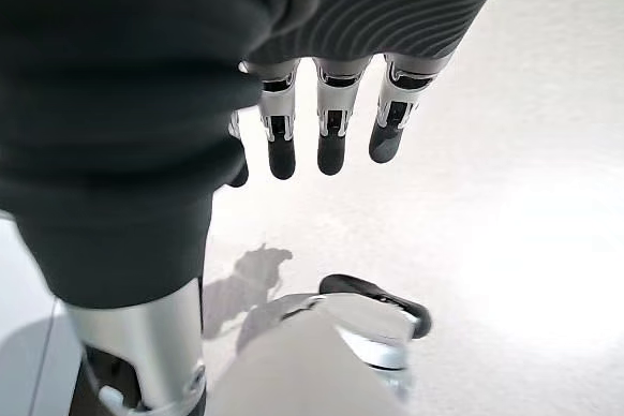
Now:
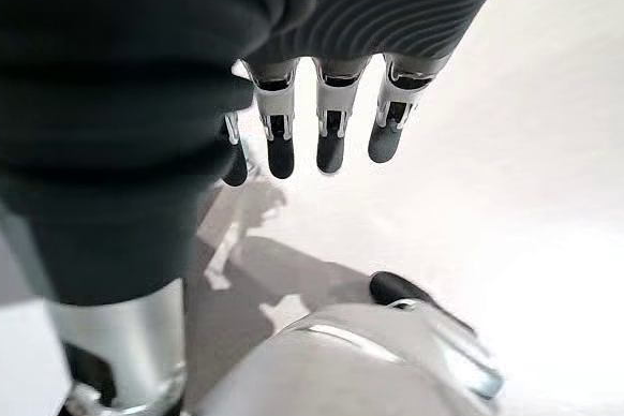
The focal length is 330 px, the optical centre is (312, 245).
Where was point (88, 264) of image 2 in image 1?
on the gripper
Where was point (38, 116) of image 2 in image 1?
on the gripper
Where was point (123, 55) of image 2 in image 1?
on the gripper
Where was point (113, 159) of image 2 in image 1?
on the gripper
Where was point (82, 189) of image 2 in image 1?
on the gripper
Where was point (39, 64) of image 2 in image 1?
on the gripper
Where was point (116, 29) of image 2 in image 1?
on the gripper
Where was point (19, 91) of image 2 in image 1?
on the gripper
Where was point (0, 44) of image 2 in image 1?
on the gripper
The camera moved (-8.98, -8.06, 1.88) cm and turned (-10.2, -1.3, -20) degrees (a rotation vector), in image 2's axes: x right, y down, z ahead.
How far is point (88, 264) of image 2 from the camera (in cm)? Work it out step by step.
Match in image 1: it moves with the camera, so can't triangulate
Estimated depth ~ 5.5 cm
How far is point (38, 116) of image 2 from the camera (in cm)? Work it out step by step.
Match in image 1: it moves with the camera, so can't triangulate
Estimated depth ~ 4.4 cm
